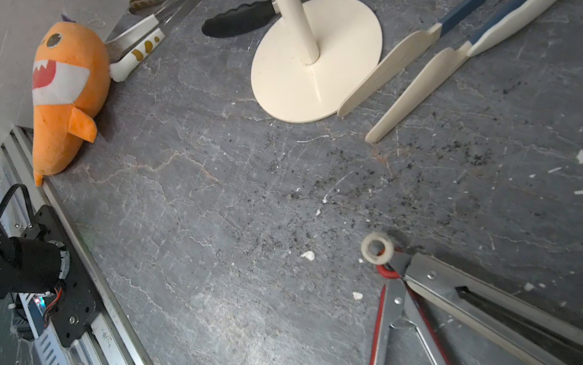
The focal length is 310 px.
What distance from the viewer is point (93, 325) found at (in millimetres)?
337

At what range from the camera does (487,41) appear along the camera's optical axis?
27.6 centimetres

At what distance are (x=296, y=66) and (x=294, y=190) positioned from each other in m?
0.129

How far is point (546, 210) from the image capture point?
0.247 meters

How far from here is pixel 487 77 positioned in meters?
0.288

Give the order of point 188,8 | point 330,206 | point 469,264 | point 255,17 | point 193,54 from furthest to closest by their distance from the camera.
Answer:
point 188,8, point 193,54, point 255,17, point 330,206, point 469,264

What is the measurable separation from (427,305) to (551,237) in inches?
3.65

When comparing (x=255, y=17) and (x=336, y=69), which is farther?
(x=255, y=17)

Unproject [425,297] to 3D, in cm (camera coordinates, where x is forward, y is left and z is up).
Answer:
(22.9, -9.3, -7.7)

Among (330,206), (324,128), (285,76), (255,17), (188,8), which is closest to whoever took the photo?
(330,206)

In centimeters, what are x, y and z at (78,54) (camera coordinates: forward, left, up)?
(37.8, 27.6, 15.5)

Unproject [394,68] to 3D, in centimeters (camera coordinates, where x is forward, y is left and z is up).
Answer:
(30.1, -8.9, 9.4)

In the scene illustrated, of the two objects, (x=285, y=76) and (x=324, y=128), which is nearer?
(x=324, y=128)

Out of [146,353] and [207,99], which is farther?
[207,99]

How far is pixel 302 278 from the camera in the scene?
28.2cm

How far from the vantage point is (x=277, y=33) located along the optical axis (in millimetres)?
369

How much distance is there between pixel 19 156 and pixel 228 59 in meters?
0.423

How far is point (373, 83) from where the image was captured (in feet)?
0.990

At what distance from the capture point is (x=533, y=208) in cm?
24.9

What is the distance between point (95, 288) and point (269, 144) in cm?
27.5

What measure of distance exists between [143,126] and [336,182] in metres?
0.275

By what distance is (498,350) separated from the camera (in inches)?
8.99

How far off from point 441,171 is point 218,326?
0.240 meters
